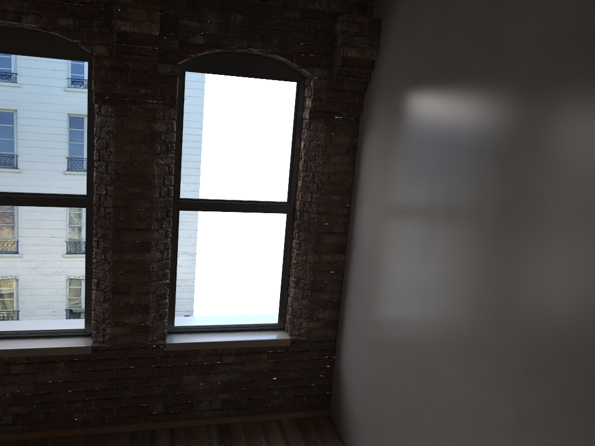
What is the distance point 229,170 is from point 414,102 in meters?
1.51

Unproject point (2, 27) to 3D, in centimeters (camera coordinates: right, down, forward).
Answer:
(-189, -110, 329)

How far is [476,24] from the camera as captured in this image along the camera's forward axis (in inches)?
96.7

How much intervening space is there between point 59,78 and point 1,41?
39 cm

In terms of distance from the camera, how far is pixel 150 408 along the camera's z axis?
153 inches

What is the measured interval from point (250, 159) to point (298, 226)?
0.63 metres

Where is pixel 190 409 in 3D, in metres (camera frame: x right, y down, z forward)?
(-0.82, 1.62, 3.96)

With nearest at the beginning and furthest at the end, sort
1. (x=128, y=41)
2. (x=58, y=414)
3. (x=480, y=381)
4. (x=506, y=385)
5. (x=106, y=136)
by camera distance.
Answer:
1. (x=506, y=385)
2. (x=480, y=381)
3. (x=128, y=41)
4. (x=106, y=136)
5. (x=58, y=414)

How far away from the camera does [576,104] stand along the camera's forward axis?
1.85 meters

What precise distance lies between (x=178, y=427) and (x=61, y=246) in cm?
163

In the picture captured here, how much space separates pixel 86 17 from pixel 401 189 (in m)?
2.24

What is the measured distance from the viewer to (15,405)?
362 centimetres

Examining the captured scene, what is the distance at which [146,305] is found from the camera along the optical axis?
12.2 feet

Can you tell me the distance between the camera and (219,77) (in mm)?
3729

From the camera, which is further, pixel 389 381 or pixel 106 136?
pixel 106 136

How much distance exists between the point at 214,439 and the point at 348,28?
3115 mm

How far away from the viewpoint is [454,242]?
257 cm

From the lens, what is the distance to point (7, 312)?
12.0 ft

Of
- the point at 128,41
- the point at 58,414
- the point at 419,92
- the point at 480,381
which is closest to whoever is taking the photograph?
the point at 480,381

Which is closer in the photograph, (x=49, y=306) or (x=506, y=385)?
(x=506, y=385)

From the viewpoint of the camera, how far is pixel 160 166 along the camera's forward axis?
3580 millimetres

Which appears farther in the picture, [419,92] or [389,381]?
[389,381]

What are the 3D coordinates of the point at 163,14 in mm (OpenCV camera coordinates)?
(-869, -1197, 3339)
